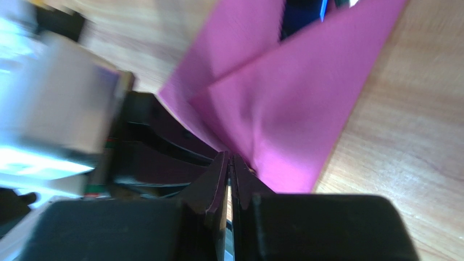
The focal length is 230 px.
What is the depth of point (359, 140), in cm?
12.2
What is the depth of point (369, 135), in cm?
11.7
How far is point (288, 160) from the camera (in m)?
0.168
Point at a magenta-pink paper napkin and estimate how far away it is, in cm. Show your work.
Pixel: (271, 99)
Opposite edges: (204, 27), (354, 102)
Span in the image = sqrt((354 - 204)^2 + (102 - 27)^2) = 168 px
Physical span: about 9.6 cm
Depth = focal length * physical span / span in the image = 230 * 9.6 / 168 = 13.1 cm
